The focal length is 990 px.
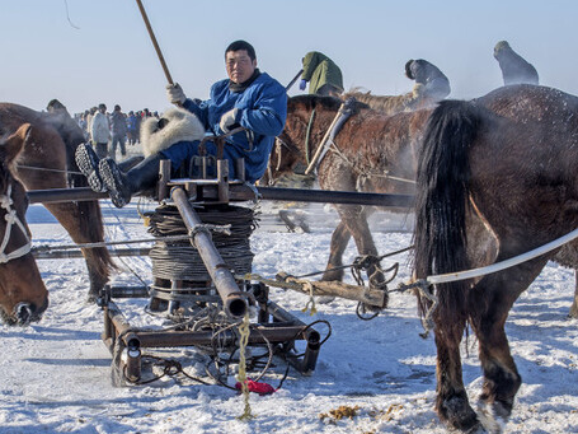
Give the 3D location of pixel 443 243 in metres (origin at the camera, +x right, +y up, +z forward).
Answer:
(0.76, -0.14, 4.92)

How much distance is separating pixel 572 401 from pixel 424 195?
68.2 inches

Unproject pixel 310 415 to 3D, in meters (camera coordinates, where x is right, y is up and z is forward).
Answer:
(0.12, -1.10, 5.41)

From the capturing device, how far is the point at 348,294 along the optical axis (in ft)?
21.8

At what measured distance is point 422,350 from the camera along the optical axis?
279 inches

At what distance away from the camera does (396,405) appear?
18.0 ft

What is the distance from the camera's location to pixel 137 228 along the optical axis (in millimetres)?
14227

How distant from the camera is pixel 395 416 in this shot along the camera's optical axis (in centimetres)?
534

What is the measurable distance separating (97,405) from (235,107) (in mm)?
1957

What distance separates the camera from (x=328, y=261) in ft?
32.1

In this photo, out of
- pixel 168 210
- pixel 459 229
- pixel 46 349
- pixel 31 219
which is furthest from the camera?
pixel 31 219

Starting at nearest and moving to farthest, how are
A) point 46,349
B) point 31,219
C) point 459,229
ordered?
point 459,229, point 46,349, point 31,219

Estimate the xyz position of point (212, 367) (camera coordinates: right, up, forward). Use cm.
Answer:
(-48, -94, 614)

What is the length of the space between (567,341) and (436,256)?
2.83 meters

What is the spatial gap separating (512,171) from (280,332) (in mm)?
1647

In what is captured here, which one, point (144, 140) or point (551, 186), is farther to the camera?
point (144, 140)

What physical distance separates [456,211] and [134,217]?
1184 centimetres

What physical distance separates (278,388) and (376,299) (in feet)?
3.36

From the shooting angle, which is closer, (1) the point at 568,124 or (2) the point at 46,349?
(1) the point at 568,124

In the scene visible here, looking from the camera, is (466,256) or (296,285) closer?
(466,256)

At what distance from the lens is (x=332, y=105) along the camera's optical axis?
9321 mm

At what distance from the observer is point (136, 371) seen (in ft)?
18.8

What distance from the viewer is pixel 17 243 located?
13.1ft
